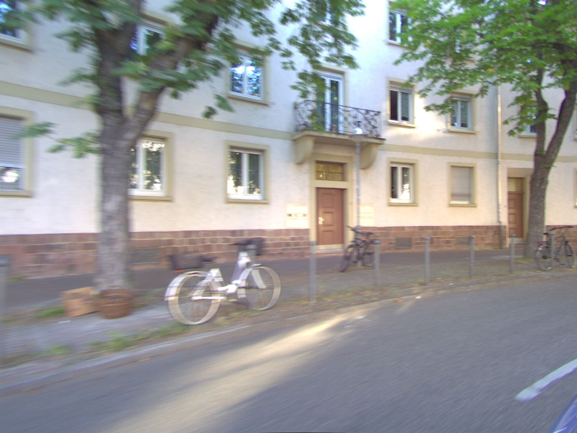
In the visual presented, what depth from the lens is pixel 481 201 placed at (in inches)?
584

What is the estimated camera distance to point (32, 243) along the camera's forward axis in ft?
26.1

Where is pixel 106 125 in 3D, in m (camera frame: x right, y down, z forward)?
(-2.83, -1.37, 5.70)

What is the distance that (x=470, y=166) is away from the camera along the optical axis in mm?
14873

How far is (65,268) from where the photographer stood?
327 inches

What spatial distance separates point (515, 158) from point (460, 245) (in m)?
4.69

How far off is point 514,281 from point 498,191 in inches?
330

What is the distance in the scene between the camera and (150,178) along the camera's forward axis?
10.0 m

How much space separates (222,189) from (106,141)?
16.3 feet

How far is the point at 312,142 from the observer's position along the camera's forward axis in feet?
39.8

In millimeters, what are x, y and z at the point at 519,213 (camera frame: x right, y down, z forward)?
(10724, -160, 16150)

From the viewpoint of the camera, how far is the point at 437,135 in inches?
561

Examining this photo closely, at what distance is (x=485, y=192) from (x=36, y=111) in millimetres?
15556

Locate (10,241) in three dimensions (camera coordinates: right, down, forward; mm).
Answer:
(-5756, 493, 7707)

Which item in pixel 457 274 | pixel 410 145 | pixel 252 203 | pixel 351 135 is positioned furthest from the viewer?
pixel 410 145

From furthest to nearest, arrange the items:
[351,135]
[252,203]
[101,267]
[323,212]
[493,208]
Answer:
[493,208]
[323,212]
[252,203]
[351,135]
[101,267]

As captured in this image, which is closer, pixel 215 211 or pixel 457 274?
pixel 457 274

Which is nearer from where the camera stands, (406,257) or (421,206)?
(406,257)

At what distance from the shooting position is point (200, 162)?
10246 mm

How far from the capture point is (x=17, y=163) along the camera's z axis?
7927mm

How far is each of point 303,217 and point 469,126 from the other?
863 cm

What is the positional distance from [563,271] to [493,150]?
754 centimetres

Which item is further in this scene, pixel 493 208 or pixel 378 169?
pixel 493 208
